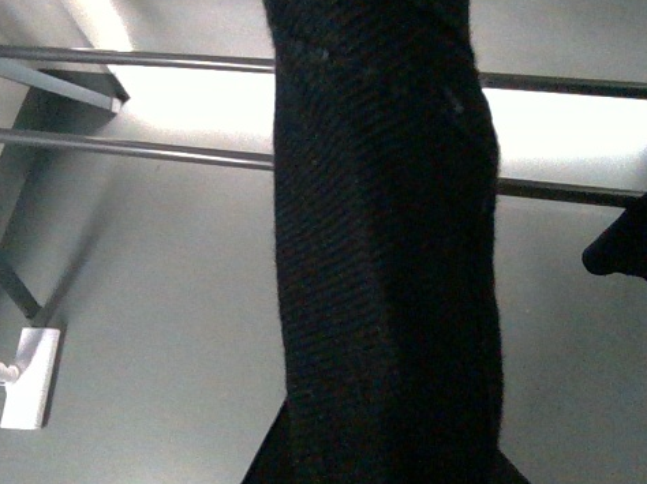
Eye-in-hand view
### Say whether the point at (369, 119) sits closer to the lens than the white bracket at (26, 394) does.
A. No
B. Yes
B. Yes

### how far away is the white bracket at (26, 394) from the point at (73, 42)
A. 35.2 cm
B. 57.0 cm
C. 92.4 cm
C. 92.4 cm

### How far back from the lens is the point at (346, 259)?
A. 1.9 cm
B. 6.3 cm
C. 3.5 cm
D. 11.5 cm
B. 6.3 cm

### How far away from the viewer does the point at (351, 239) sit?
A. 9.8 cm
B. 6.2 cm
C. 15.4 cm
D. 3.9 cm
B. 6.2 cm

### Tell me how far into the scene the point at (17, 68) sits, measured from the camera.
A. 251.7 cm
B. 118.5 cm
B. 118.5 cm

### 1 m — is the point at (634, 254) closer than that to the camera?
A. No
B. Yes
B. Yes

